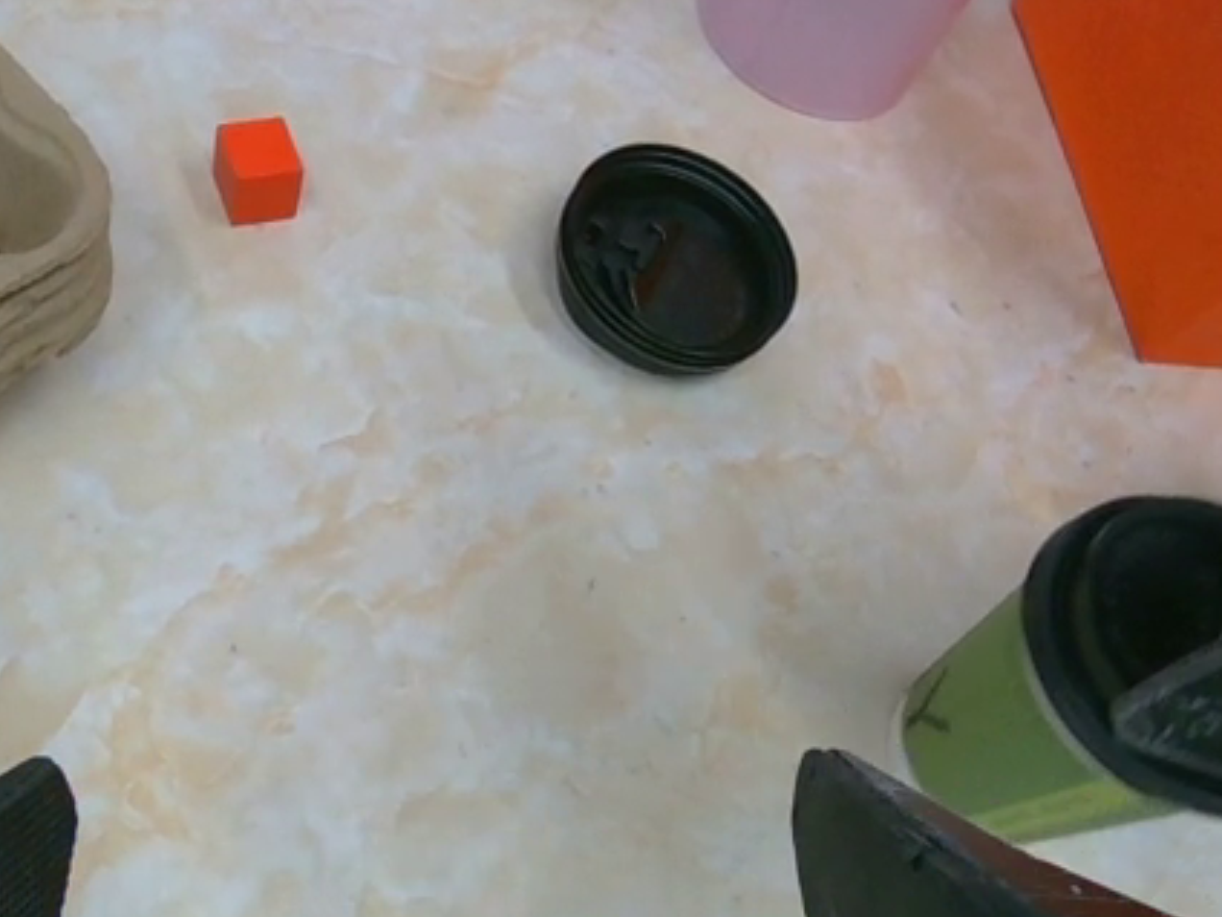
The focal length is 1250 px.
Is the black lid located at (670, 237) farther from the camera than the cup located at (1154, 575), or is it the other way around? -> Looks like the black lid.
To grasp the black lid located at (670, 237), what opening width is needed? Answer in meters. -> About 0.092 meters across.
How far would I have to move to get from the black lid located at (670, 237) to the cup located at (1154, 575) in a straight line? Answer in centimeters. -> ~22.1 centimeters
